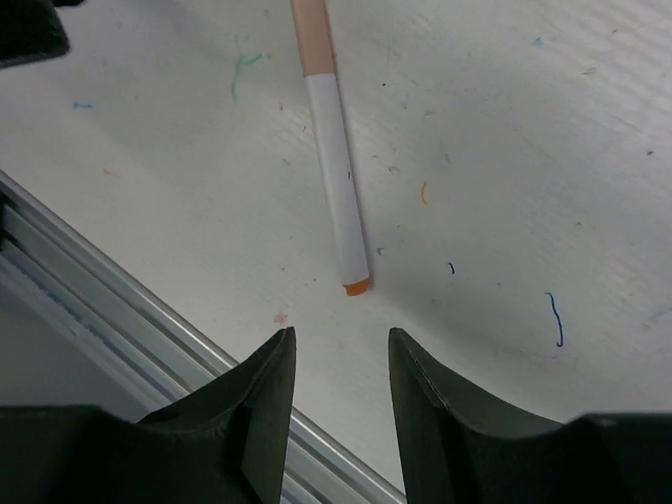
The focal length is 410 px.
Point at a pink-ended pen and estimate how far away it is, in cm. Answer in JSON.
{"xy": [311, 21], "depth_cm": 15.7}
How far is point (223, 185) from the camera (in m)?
0.204
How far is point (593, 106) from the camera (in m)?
0.132
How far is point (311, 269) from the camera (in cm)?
19.9
